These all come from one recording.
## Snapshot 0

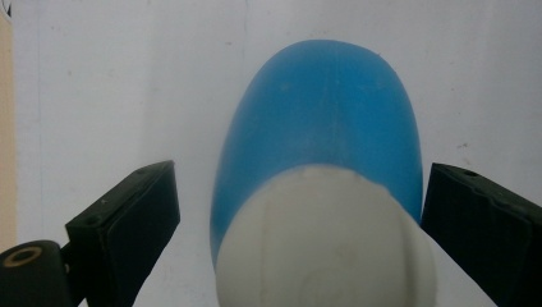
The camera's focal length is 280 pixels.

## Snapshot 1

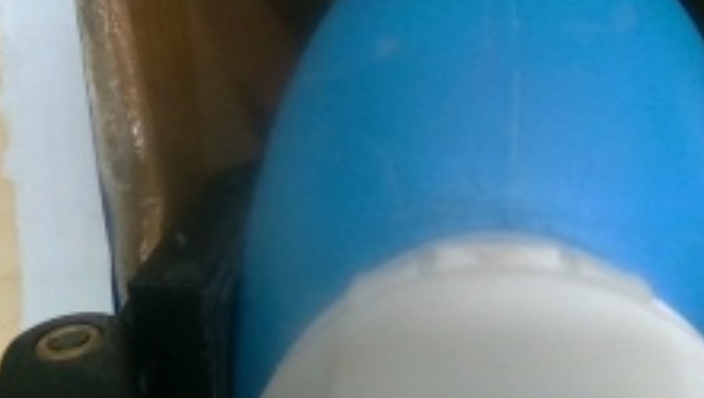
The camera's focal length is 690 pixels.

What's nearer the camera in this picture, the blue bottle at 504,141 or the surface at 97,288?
The blue bottle at 504,141.
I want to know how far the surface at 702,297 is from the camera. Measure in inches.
2.6 in.
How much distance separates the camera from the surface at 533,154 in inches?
2.6 in.
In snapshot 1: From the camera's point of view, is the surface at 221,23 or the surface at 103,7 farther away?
The surface at 221,23.
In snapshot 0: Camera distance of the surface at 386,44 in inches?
8.4 in.
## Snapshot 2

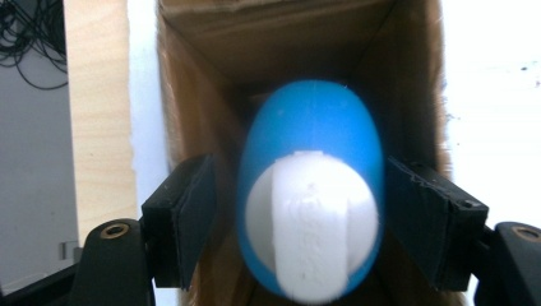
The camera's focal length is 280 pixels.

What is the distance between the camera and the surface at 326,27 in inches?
4.8 in.
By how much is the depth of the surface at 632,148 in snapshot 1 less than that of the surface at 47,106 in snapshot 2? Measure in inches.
37.4 in.
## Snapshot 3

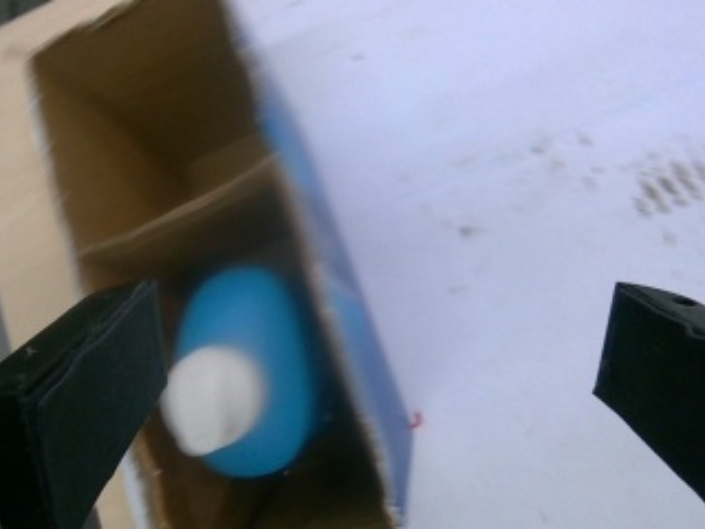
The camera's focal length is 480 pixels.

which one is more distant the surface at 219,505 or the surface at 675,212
The surface at 675,212.
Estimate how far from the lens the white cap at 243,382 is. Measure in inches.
6.4 in.
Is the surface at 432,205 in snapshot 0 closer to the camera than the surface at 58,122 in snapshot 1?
Yes.
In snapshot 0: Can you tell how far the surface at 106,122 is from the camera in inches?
9.4 in.
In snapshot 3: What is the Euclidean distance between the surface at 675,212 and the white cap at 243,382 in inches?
12.2 in.
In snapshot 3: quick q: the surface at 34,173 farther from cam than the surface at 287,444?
Yes.
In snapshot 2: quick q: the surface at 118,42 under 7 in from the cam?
No.
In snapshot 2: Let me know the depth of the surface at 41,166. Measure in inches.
40.1 in.
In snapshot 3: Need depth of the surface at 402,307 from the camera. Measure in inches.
13.4 in.
